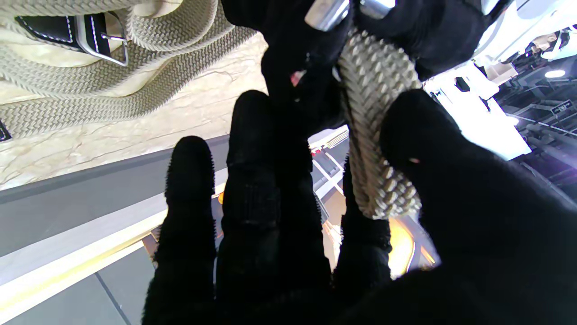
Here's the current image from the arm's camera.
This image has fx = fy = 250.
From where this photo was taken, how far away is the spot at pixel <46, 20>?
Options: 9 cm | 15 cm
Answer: 15 cm
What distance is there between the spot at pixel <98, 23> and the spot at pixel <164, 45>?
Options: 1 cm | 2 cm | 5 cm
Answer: 5 cm
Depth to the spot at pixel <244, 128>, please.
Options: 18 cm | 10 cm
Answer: 10 cm
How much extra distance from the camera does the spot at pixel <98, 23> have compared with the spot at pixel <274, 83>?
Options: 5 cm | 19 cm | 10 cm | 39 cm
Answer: 10 cm
